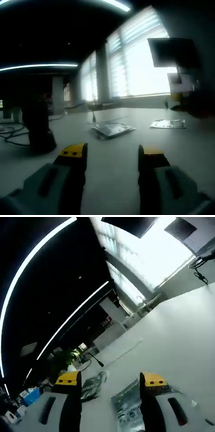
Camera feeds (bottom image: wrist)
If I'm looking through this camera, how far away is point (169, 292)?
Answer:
125.6 cm.
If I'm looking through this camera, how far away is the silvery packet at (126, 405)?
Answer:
13.1 cm.
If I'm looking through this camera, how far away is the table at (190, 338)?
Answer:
15.6 cm.
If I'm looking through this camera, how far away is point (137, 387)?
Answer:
16.3 cm.
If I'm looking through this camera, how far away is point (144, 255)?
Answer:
110.9 cm.
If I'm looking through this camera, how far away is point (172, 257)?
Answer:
69.7 cm.
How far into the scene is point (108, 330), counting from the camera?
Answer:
117.7 cm.
